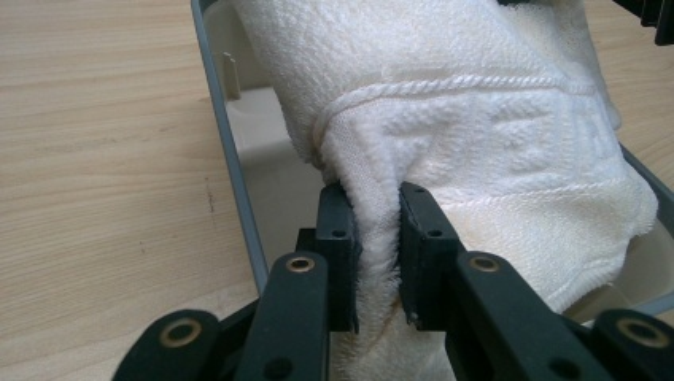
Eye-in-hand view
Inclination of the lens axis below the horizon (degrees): 53
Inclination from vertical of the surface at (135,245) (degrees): 90
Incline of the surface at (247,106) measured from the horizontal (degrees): 5
